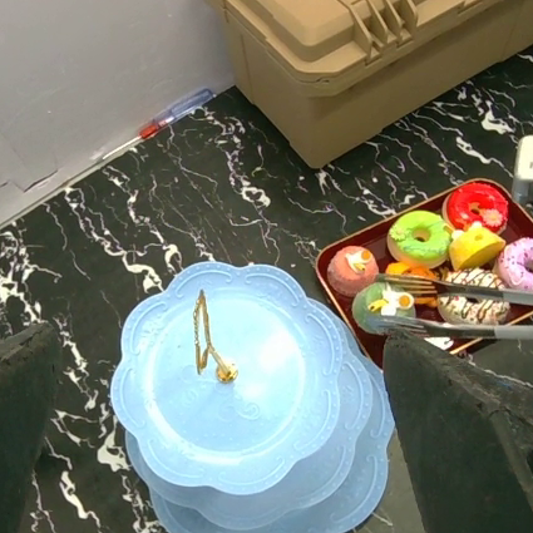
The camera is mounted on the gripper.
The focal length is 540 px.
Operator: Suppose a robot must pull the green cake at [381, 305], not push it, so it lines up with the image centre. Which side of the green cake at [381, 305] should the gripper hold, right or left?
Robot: left
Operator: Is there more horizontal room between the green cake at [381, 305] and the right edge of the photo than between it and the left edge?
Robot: no
